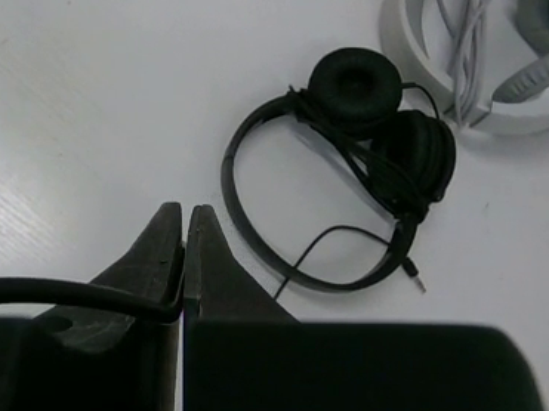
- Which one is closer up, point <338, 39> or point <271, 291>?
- Point <271, 291>.
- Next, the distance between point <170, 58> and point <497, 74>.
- ~30.1 centimetres.
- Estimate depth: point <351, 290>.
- ~41.2 centimetres.
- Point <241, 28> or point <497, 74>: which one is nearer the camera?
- Point <241, 28>.
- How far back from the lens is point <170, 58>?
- ~42.5 centimetres.
